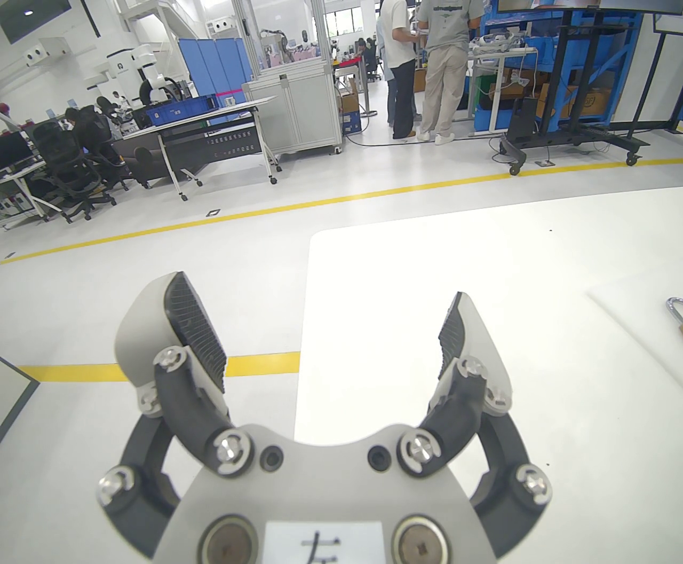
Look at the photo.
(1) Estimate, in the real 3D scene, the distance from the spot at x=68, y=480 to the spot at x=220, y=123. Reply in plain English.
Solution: About 2.98 m.
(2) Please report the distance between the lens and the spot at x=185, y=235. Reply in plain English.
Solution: 2.25 m from the camera.
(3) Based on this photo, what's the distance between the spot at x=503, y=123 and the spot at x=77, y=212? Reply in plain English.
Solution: 5.49 m or so.
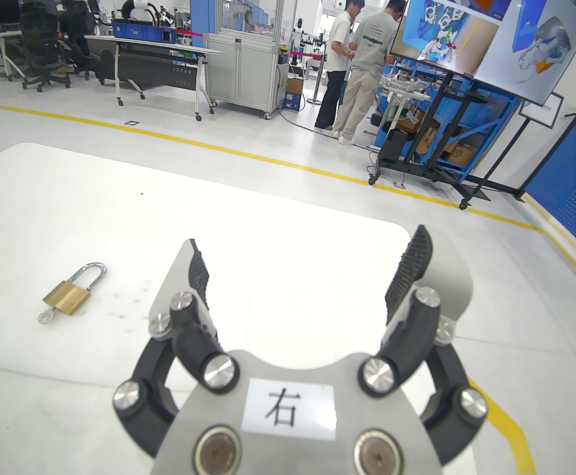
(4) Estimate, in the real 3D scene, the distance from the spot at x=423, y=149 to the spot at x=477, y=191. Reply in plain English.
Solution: About 0.78 m.
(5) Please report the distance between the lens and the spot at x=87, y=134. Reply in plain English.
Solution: 2.02 m from the camera.
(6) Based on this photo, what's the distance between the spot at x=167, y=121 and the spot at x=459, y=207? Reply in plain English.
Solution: 3.38 m or so.
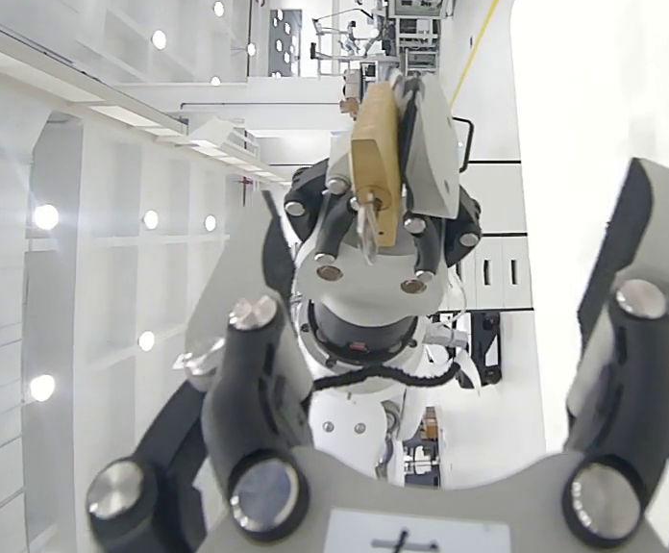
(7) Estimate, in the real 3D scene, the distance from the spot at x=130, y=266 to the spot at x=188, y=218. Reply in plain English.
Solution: About 1.12 m.
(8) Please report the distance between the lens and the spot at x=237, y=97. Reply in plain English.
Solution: 5.51 m from the camera.
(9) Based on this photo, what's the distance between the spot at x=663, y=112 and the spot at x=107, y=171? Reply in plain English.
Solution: 5.47 m or so.
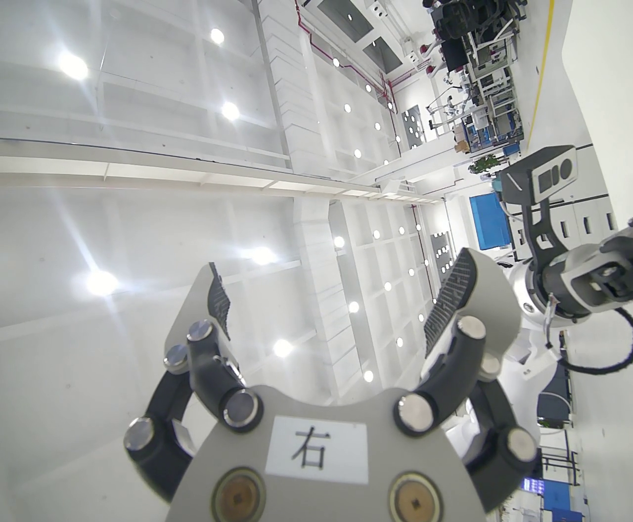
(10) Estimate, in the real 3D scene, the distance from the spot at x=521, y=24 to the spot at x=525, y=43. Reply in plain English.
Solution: About 0.28 m.
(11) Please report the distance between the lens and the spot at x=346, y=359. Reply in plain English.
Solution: 5.96 m from the camera.
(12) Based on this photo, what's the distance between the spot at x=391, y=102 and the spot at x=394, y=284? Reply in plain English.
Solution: 7.48 m or so.
